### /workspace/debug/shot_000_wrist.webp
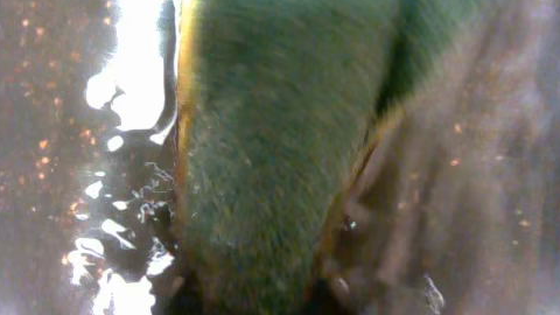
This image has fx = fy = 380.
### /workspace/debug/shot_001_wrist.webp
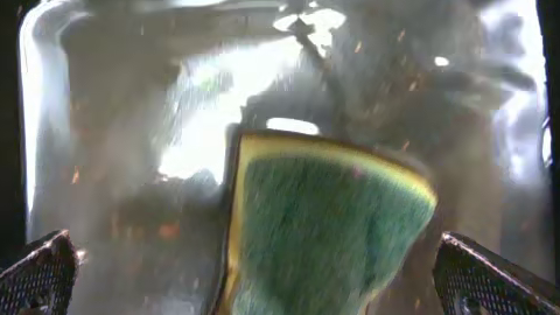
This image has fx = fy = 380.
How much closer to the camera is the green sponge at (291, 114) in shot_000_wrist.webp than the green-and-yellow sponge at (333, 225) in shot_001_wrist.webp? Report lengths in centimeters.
2.5 cm
